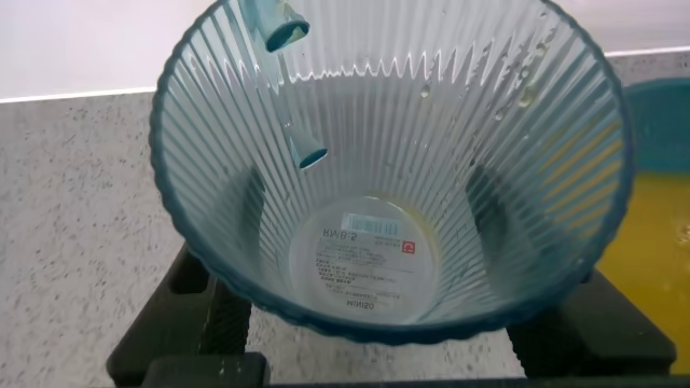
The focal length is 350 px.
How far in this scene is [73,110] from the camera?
35.4 centimetres

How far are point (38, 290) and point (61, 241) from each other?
4.2 centimetres

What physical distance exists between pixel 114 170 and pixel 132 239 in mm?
74

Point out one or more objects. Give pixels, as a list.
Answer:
- cup [389,162]

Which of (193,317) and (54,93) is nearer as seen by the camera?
(193,317)

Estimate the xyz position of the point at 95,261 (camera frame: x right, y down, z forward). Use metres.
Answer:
(-0.205, 0.058, 0.291)

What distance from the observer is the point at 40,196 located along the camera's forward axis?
0.32 meters

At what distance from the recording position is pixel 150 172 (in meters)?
0.32

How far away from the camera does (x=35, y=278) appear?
0.29 m

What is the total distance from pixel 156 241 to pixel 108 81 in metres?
0.18

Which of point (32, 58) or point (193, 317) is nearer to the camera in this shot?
point (193, 317)

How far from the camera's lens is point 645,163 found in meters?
0.23

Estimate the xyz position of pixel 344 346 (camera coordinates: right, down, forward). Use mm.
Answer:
(4, 107, 242)

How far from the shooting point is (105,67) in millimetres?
325

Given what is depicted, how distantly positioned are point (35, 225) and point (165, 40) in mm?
204

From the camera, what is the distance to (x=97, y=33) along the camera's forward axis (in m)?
0.29

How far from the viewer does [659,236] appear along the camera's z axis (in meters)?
0.24

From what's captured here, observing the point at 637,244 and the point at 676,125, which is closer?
the point at 676,125
